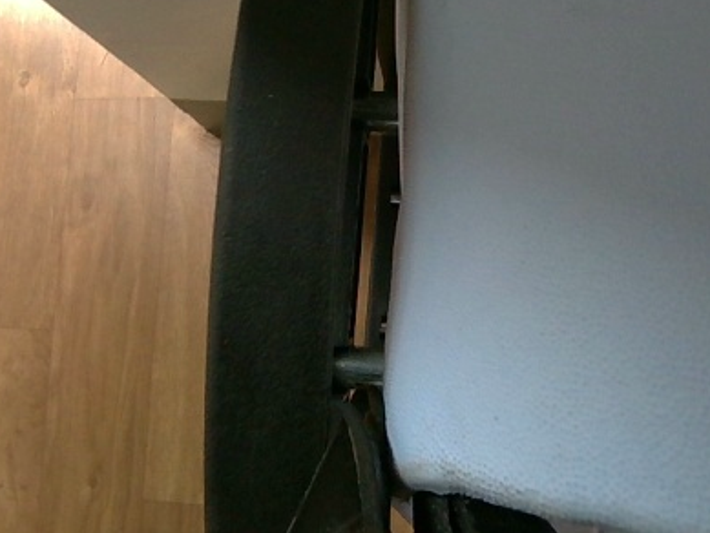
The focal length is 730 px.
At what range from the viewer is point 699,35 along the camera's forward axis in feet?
0.26

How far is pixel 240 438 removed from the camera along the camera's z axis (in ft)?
0.30

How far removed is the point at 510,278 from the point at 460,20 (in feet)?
0.10

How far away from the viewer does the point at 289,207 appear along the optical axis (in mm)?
95

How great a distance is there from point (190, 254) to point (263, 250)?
0.60m

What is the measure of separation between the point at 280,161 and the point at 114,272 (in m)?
0.63

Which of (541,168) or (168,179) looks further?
(168,179)

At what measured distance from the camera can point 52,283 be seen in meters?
0.69

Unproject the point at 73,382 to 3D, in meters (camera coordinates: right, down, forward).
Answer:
(-0.269, 0.111, 0.687)

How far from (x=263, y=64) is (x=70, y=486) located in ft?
2.23

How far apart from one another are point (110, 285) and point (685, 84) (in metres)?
0.67

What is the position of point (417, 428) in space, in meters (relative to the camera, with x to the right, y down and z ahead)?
(0.006, 0.017, 0.077)

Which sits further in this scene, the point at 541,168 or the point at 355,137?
the point at 355,137

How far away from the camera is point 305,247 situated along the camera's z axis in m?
0.09

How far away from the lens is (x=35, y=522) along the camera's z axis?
681 mm

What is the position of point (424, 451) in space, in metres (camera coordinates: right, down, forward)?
(0.007, 0.020, 0.078)

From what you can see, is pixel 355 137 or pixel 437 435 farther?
pixel 355 137

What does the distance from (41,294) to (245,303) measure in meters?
0.67

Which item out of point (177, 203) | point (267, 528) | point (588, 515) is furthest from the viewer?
point (177, 203)

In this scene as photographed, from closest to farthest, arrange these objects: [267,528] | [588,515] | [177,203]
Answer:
[588,515], [267,528], [177,203]

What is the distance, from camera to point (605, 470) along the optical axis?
0.225 feet

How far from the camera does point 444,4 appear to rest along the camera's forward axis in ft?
0.29

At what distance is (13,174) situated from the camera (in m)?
0.70
